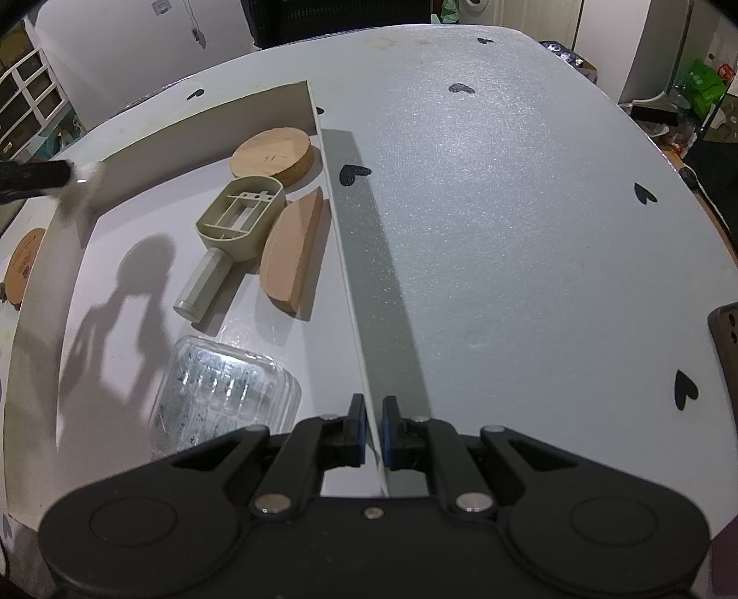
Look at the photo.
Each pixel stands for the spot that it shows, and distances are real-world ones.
What's the length of the vector from the spot at [221, 129] to the spot at [167, 316]? Tell me briefly.
17.2 centimeters or so.

What depth would a depth sensor at the camera report for the spot at [250, 366]? Tell me briefly.
Close to 17.8 centimeters.

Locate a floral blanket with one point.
The camera can't see the floral blanket from here.

Is it the case that the spot at [562, 443] is closer to the camera than the tabletop @ [507, 208]?
Yep

